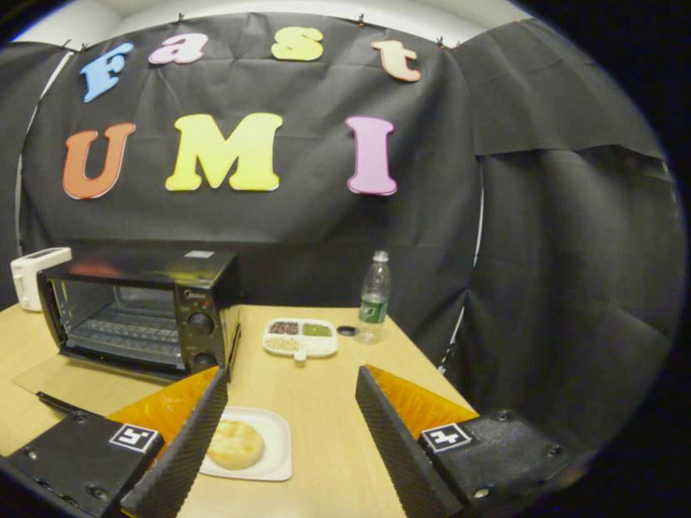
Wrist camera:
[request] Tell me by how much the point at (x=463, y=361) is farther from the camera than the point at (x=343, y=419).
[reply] 56.1 centimeters.
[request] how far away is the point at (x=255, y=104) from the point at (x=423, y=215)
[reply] 70.2 centimeters.
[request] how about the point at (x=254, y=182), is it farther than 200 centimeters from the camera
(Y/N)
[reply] N.
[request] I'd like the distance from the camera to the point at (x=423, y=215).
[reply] 87.6 centimeters.
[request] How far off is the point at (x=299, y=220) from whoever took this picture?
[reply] 78.0 centimeters.
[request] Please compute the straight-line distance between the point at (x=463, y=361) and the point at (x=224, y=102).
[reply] 135.8 centimeters.
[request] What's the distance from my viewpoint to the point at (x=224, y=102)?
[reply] 67.0 centimeters.
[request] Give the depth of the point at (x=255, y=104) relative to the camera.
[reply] 70.2 centimeters.
